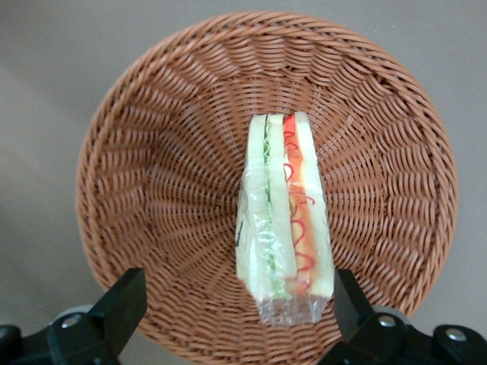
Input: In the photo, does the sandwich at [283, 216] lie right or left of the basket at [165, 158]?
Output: right
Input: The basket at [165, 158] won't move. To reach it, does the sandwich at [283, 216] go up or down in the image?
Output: up
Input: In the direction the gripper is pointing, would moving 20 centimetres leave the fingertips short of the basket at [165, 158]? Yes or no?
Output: no
